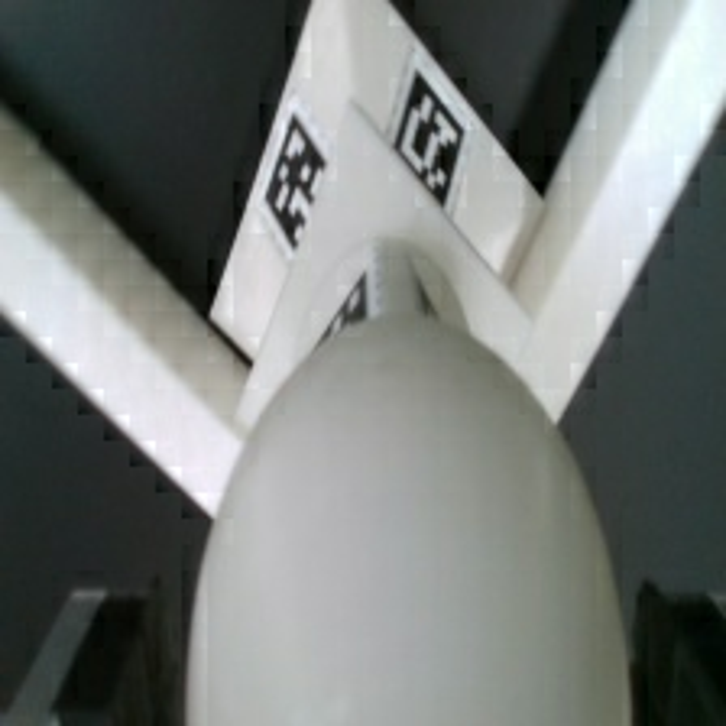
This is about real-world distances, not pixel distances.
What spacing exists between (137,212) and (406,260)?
11.6cm

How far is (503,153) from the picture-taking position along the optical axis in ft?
0.57

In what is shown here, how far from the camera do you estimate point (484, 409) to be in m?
0.06

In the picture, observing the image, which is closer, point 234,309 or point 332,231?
point 332,231

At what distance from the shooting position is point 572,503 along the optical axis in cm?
6.4

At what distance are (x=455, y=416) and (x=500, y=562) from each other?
1.1cm

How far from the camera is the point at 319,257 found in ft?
0.41

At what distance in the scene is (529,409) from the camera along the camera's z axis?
2.54 inches

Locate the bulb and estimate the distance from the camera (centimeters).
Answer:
(406, 520), 5.6 centimeters

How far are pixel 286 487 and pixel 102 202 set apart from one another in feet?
0.50

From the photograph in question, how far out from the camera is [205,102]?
0.577 ft

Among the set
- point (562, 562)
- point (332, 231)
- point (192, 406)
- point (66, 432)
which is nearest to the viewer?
point (562, 562)

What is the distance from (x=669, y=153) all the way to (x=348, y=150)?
0.10m

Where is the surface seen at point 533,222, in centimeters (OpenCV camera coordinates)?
(5.7, -2.6, 17.8)

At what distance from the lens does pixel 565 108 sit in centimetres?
17.9

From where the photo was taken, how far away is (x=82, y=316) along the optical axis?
0.532 ft

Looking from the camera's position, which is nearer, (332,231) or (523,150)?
(332,231)

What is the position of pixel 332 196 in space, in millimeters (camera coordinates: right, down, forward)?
(-9, -22, 122)
